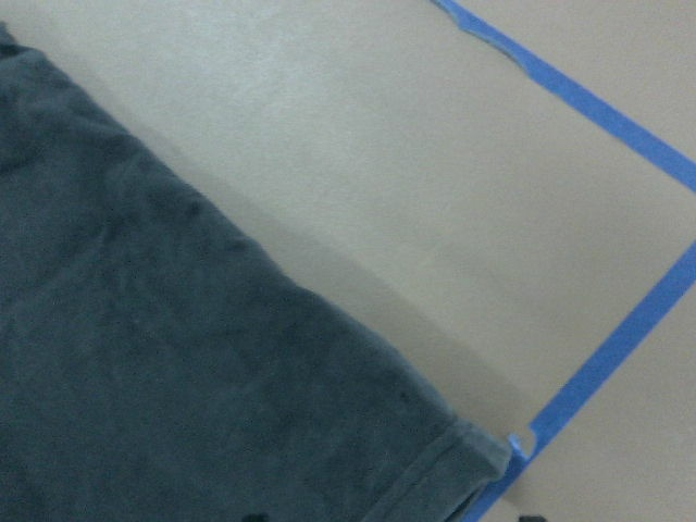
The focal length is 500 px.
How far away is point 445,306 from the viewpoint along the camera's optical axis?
0.716 ft

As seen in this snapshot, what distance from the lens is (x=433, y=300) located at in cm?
22.0

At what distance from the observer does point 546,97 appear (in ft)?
0.740

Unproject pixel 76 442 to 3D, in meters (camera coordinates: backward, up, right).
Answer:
(-0.234, -0.085, -0.127)

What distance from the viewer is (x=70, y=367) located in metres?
0.242

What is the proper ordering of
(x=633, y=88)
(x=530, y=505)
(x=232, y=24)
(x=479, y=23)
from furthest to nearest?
(x=232, y=24) > (x=479, y=23) > (x=633, y=88) > (x=530, y=505)

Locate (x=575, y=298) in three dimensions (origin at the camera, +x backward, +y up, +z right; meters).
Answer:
(-0.207, -0.016, 0.093)

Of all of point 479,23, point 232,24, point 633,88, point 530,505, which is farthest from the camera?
point 232,24

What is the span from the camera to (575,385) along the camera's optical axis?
20.1 centimetres

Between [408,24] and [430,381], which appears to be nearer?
[430,381]

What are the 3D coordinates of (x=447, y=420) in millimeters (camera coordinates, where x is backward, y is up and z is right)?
(-195, -62, 38)

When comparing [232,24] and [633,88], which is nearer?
[633,88]

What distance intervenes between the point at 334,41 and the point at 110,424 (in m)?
0.214

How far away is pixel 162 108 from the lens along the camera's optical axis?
0.879ft

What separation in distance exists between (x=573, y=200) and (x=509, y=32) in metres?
0.086

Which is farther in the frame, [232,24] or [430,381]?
[232,24]

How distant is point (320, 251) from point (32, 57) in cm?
19.9

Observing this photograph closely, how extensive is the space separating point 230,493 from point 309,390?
55mm

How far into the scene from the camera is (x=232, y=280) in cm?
23.3

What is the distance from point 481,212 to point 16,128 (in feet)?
0.826

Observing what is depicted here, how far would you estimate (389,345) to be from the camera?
0.698ft

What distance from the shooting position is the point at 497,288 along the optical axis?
8.45 inches

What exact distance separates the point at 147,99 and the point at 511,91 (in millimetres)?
188
